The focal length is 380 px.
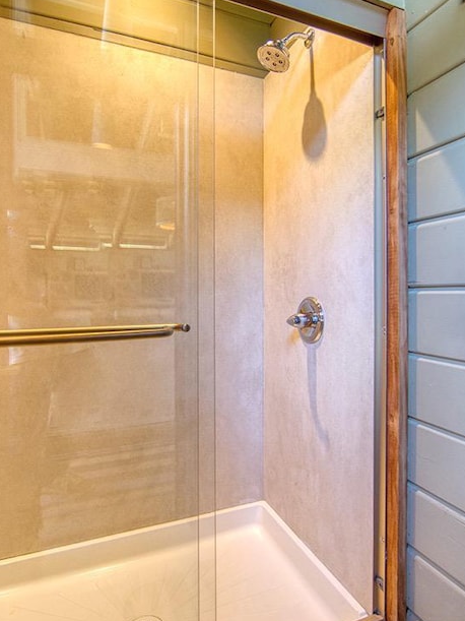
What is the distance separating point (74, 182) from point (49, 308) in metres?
0.51

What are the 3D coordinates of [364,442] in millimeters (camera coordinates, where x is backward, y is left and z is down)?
(-1175, -430, 430)

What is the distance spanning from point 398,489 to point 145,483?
107cm

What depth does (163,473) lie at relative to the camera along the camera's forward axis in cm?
163

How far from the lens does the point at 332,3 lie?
1080 millimetres

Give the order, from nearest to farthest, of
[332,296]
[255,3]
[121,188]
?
[255,3], [332,296], [121,188]

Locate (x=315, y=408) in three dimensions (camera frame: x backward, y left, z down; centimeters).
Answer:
(-146, -33, 39)

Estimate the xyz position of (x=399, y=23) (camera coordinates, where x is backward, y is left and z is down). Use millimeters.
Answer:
(-1090, -472, -798)

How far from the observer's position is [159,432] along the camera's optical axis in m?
1.64

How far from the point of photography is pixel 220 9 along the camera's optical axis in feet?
5.18

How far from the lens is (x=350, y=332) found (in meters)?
1.26

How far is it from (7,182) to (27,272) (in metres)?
0.33

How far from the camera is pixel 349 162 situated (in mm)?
1273

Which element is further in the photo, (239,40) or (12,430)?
(239,40)

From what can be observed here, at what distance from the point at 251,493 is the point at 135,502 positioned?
0.57 m

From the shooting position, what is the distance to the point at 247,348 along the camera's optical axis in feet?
6.17

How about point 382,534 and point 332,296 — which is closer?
point 382,534

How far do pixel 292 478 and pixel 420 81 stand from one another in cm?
149

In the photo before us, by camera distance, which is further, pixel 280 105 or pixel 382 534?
pixel 280 105

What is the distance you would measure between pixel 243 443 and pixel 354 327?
936 millimetres

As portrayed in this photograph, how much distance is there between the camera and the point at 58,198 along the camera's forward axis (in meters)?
1.56

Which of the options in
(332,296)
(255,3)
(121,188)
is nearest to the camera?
(255,3)

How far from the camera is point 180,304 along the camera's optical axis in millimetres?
1663
